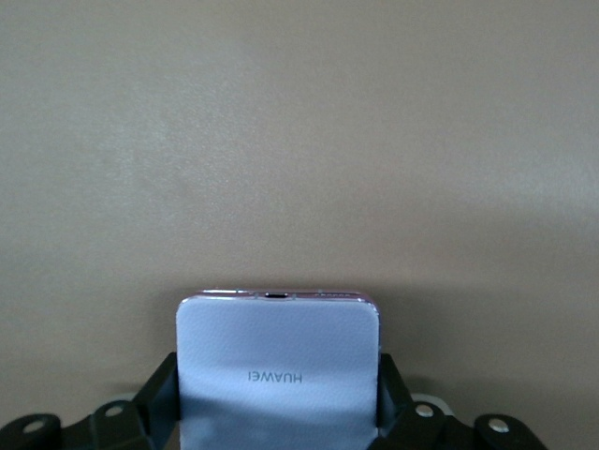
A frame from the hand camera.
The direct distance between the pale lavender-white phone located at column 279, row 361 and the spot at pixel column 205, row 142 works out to 9 cm.
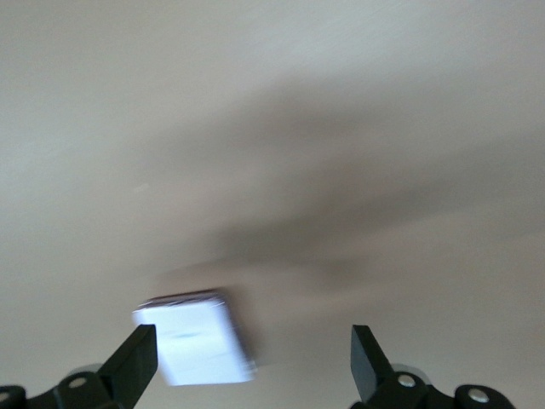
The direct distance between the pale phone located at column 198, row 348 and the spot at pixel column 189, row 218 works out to 11 cm.
